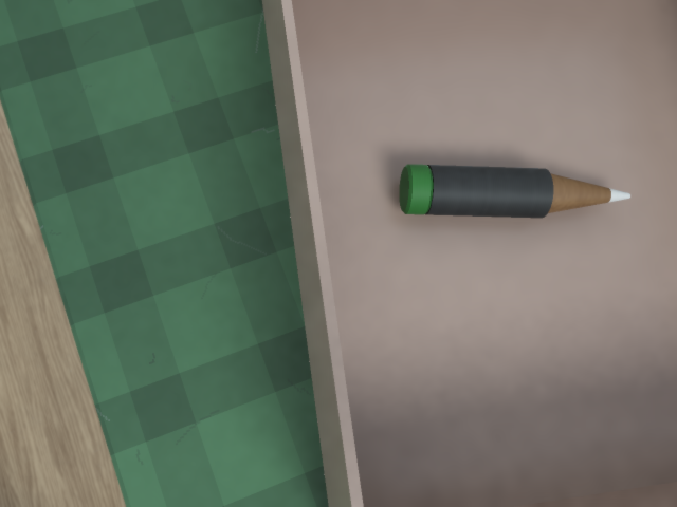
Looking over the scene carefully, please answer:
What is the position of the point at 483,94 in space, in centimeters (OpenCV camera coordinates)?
(5.8, -6.3, 26.1)

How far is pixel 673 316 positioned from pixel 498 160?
8.7 centimetres

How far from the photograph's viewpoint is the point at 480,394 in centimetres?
23.5

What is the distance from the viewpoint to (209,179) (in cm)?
24.3

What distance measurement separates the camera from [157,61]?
0.822ft

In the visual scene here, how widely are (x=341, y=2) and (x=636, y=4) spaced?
0.408ft

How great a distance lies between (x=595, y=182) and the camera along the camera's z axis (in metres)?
0.259

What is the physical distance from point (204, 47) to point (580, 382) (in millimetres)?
192

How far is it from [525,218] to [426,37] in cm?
8.3

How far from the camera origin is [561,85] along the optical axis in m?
0.266

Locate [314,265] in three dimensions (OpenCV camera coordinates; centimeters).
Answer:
(-0.7, 0.3, 18.2)

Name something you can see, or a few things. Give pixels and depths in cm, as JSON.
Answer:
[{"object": "marker", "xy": [495, 191], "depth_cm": 23.3}, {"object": "bin", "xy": [522, 307], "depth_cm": 24.4}]

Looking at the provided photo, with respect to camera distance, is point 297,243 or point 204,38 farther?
point 204,38

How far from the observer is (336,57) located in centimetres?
25.7

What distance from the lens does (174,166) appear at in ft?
0.795

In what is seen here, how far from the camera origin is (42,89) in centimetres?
24.2

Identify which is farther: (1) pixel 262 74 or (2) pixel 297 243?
(1) pixel 262 74
